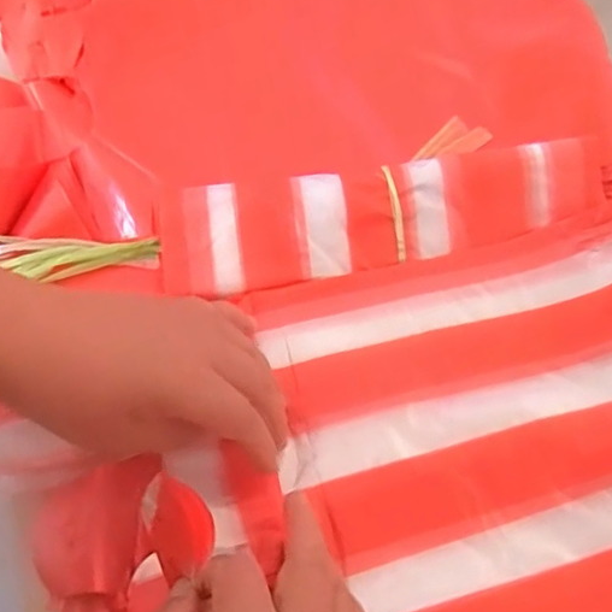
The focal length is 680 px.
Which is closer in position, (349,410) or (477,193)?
(349,410)

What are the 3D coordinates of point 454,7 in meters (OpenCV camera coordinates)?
(0.128, -0.256, 0.582)

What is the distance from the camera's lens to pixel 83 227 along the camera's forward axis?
48.3cm

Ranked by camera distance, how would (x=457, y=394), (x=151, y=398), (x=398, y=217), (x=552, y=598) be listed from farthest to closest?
(x=398, y=217), (x=457, y=394), (x=552, y=598), (x=151, y=398)

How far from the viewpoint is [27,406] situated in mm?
308

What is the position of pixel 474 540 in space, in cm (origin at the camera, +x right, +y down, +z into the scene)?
(9.0, 12.6, 37.1)

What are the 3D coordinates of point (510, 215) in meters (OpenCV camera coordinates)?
(0.141, -0.063, 0.473)

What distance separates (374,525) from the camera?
37.2 centimetres

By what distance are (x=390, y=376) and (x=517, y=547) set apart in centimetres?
11.7

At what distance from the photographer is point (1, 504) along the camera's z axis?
788 mm

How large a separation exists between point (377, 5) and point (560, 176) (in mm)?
239

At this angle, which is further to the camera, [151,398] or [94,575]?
[94,575]

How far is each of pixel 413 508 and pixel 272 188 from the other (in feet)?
0.730

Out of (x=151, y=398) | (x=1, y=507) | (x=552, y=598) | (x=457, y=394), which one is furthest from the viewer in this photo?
(x=1, y=507)

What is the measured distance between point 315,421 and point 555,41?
1.211 ft

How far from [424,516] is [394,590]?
0.041 m

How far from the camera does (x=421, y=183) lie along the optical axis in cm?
46.6

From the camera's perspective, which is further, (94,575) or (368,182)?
(368,182)

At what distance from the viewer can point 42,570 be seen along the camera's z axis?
1.217 ft

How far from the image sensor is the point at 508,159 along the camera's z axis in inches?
18.63

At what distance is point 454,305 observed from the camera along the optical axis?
1.466 feet

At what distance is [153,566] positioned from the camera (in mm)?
356

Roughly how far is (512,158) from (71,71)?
13.24 inches
